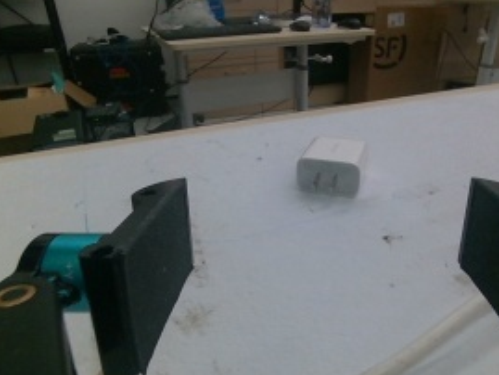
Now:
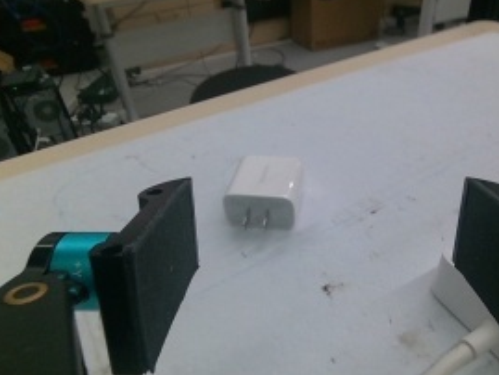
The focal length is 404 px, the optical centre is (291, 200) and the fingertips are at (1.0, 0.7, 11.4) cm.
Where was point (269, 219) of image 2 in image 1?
[335, 187]
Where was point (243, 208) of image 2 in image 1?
[314, 173]
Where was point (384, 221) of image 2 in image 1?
[442, 200]
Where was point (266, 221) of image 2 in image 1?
[332, 189]
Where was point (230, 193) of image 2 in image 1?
[304, 158]
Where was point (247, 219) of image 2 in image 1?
[315, 185]
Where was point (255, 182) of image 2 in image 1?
[326, 152]
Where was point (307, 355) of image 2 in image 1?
[367, 280]
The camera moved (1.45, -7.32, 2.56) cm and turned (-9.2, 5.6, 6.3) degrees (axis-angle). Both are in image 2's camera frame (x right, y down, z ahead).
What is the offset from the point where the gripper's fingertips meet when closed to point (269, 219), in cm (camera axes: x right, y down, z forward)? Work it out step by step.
Same point in image 1: (335, 187)
Lens distortion: small
Without the rotation = (335, 187) rotated by (9.2, -5.6, -6.3) degrees = (290, 119)
Disparity in y = 119 - 219 = -100 px
Pixels from centre = 119 - 200 = -81 px
Depth = (focal length * move down - pixels from centre * move ahead) / disparity = (404 * (-7.32) - (-81) * 2.56) / (-100) = (-2957.28 - (-207.36)) / (-100) = -2749.92 / (-100) = 27.5 cm
Right of the camera = (x - centre x) * depth / focal length = (269 - 291) * 27.5 / 404 = -1.5 cm
Down from the camera = (y - centre y) * depth / focal length = (219 - 200) * 27.5 / 404 = 1.3 cm
Offset = (right, down, depth) - fingertips = (-1.5, 1.3, 27.5) - (1.0, 0.7, 11.4) = (-2.5, 0.6, 16.1) cm
Would closing now pinch that exact spot? no
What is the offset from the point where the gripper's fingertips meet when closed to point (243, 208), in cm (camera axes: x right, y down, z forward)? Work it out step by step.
Same point in image 1: (314, 173)
Lens distortion: small
Without the rotation = (314, 173) rotated by (9.2, -5.6, -6.3) degrees = (268, 106)
Disparity in y = 106 - 208 = -102 px
Pixels from centre = 106 - 200 = -94 px
Depth = (focal length * move down - pixels from centre * move ahead) / disparity = (404 * (-7.32) - (-94) * 2.56) / (-102) = (-2957.28 - (-240.64)) / (-102) = -2716.64 / (-102) = 26.6 cm
Right of the camera = (x - centre x) * depth / focal length = (243 - 291) * 26.6 / 404 = -3.2 cm
Down from the camera = (y - centre y) * depth / focal length = (208 - 200) * 26.6 / 404 = 0.5 cm
Offset = (right, down, depth) - fingertips = (-3.2, 0.5, 26.6) - (1.0, 0.7, 11.4) = (-4.2, -0.2, 15.2) cm
Would closing now pinch that exact spot? no
